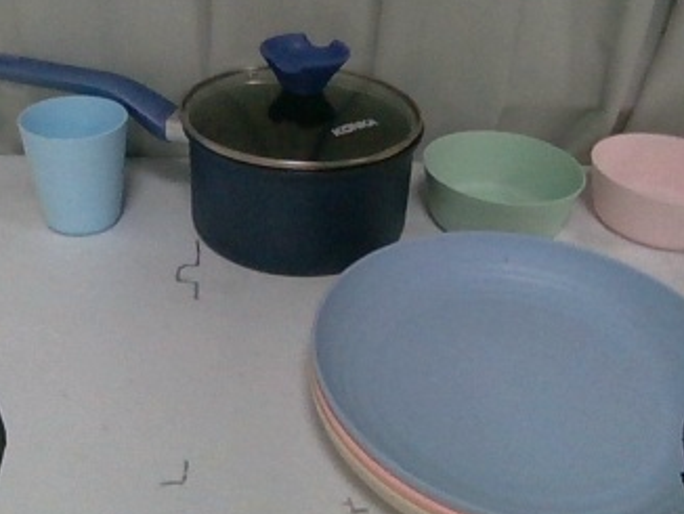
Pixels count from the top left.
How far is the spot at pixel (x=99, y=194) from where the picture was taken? 579mm
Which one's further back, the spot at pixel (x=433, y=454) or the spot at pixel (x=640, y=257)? The spot at pixel (x=640, y=257)
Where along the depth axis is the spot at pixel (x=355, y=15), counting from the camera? 629mm
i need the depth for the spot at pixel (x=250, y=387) 477mm
